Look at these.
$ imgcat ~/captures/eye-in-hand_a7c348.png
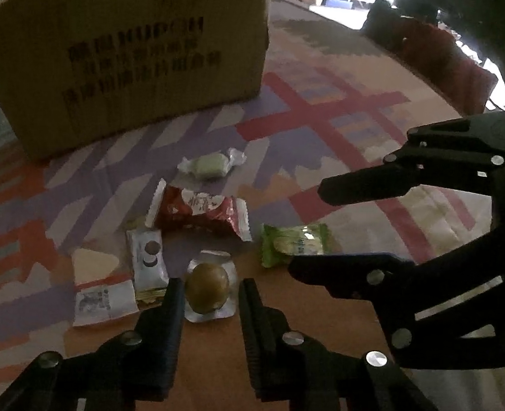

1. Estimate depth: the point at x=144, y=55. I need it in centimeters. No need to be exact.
18
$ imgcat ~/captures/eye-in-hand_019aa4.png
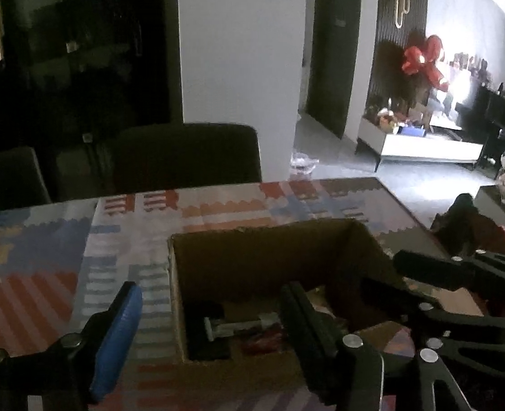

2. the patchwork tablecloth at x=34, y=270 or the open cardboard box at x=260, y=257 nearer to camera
open cardboard box
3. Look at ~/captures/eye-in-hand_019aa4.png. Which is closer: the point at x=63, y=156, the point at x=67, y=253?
point at x=67, y=253
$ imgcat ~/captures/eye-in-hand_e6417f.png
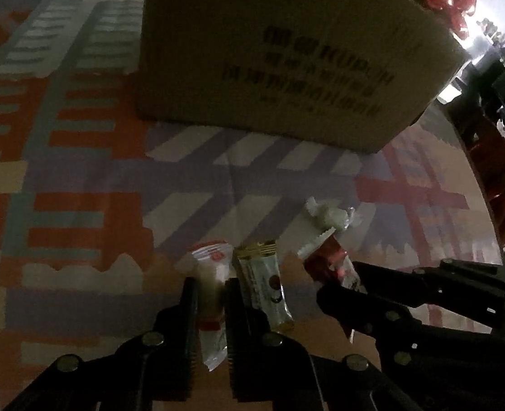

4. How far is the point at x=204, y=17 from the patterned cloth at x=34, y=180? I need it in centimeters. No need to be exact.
15
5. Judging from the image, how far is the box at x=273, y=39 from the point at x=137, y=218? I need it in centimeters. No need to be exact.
13
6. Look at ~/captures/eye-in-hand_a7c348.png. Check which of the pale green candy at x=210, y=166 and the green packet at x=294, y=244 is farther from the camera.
pale green candy
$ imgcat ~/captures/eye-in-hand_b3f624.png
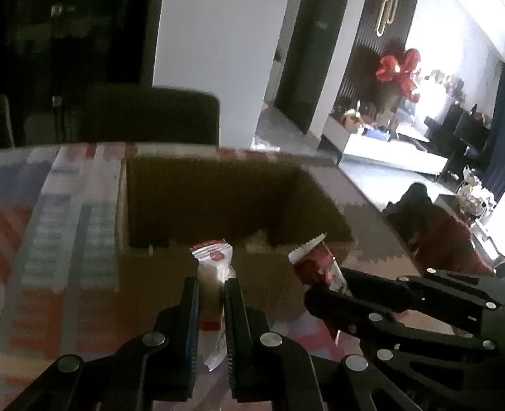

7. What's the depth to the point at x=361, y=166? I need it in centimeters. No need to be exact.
271
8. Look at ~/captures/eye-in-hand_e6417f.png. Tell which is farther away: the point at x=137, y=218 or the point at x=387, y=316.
point at x=137, y=218
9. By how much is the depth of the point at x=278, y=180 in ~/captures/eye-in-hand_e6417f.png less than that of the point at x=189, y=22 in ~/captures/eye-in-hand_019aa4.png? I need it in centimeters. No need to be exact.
79
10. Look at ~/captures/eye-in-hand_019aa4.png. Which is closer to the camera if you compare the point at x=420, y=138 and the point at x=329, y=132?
point at x=420, y=138
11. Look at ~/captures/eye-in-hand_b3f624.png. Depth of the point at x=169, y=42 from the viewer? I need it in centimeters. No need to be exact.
109
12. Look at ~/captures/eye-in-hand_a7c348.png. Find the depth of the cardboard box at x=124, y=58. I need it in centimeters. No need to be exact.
17
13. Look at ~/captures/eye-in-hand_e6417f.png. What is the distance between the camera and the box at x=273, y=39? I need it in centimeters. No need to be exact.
14
